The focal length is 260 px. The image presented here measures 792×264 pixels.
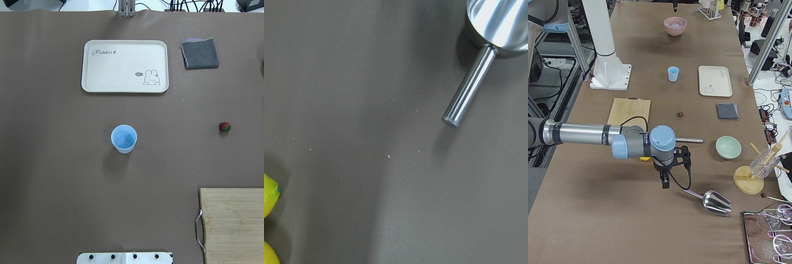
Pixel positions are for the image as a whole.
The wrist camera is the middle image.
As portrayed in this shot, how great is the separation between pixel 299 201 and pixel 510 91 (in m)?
0.294

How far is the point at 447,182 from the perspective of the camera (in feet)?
1.044

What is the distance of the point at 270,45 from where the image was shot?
0.330 meters

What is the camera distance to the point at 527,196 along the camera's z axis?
315mm

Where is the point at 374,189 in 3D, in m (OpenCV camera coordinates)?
(-0.026, 0.070, 0.321)

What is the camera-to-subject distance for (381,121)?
323mm

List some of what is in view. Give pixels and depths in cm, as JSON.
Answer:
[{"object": "steel scoop", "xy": [509, 22], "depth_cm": 29.2}]

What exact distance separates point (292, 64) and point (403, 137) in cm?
16.7

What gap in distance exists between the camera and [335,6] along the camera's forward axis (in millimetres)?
329

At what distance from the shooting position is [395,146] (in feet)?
1.055

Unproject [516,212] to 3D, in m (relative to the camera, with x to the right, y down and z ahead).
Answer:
(0.146, 0.098, 0.315)

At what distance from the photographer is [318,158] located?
0.325 m

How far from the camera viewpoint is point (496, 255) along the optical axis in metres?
0.314

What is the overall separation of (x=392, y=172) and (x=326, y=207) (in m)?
0.092

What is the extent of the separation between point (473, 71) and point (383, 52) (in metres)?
0.117
